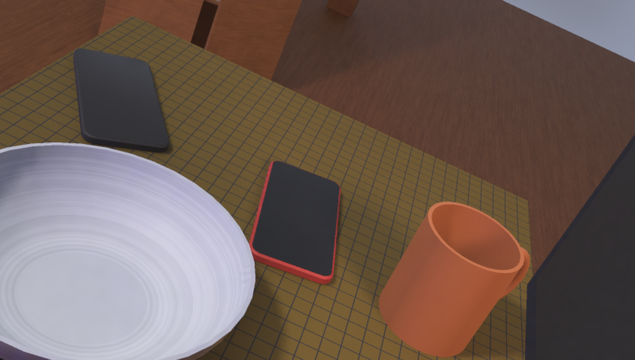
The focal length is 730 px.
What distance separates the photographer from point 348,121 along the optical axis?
81.9 centimetres

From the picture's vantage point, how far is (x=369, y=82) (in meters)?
2.804

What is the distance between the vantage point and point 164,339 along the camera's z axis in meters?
0.453

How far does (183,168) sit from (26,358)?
285mm

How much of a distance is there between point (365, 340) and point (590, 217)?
0.769ft

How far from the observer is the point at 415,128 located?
2.616m

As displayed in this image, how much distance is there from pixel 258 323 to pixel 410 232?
8.66 inches

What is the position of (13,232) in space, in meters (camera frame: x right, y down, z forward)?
(-0.198, 0.034, 0.474)

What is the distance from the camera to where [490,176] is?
2524 millimetres

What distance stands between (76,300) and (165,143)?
0.204 m

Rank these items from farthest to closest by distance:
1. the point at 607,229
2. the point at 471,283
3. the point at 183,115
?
the point at 183,115
the point at 471,283
the point at 607,229

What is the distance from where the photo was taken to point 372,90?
2749 mm

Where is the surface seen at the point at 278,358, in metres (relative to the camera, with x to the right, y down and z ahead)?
(-0.026, 0.119, 0.488)

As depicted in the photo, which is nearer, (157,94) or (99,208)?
(99,208)

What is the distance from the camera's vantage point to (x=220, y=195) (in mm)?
613

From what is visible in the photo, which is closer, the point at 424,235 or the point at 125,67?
the point at 424,235

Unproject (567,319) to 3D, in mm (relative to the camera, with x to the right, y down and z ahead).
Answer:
(107, 59, 311)

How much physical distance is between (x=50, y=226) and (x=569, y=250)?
335 mm

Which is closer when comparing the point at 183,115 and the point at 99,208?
the point at 99,208

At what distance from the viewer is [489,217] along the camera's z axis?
0.567 m

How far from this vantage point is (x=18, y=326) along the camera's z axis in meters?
0.424

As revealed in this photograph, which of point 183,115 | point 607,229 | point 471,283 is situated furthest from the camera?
point 183,115

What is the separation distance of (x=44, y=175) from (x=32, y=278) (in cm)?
7.6
